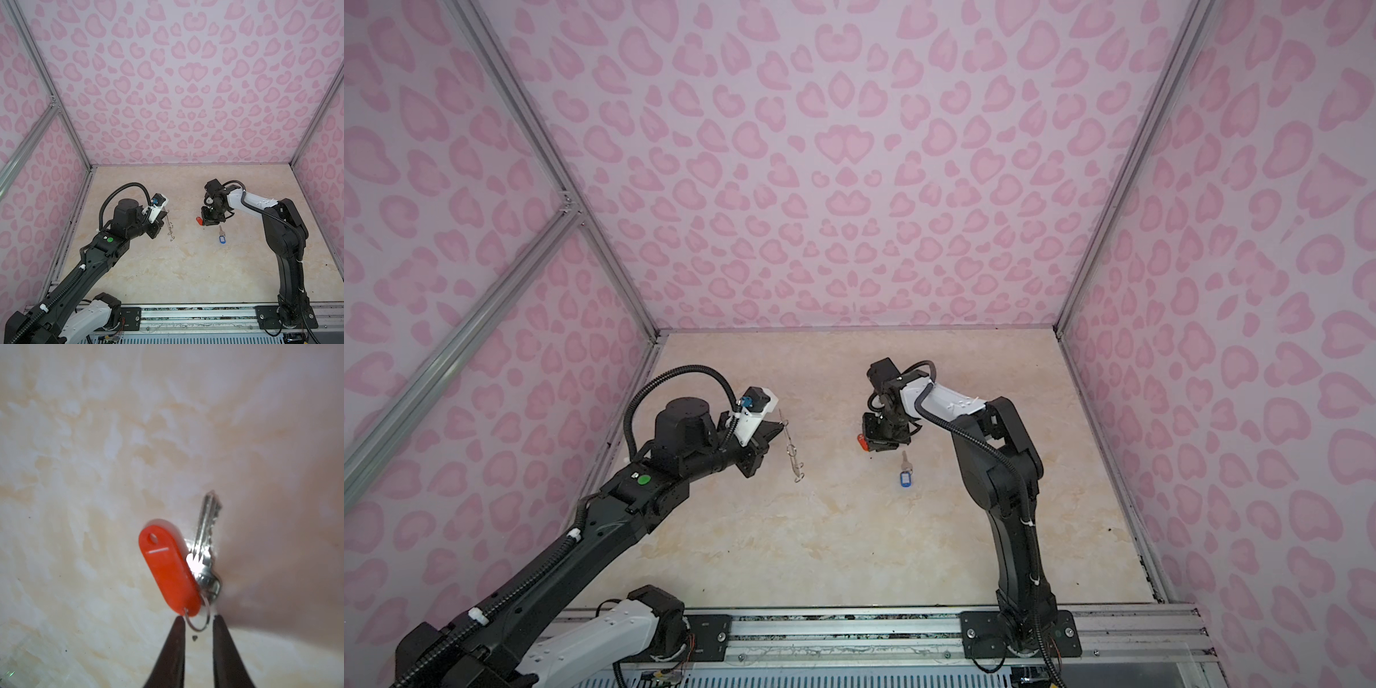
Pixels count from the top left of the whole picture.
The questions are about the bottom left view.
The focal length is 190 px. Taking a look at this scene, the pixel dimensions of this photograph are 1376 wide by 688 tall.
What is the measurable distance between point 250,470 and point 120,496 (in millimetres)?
61

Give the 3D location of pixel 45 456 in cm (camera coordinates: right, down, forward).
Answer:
(-6.4, -2.9, 11.0)

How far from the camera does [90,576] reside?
0.133 m

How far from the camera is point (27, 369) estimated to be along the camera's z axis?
0.094 metres

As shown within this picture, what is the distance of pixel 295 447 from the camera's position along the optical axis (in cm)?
5.6

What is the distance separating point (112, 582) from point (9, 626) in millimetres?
194

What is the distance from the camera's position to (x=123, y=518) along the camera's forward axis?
0.101m

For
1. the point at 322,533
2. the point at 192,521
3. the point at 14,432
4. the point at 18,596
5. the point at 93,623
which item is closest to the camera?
the point at 322,533

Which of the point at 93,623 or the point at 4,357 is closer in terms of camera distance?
the point at 4,357

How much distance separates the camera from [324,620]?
0.071 metres

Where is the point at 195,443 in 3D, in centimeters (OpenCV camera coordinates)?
(0.9, -2.5, 7.1)

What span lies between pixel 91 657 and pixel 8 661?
202mm

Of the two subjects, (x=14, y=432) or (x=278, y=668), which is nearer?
(x=278, y=668)

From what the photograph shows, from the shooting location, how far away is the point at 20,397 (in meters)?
0.103

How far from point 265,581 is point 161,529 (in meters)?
0.050

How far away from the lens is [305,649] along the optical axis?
0.079 meters

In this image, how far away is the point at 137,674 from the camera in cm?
15.4
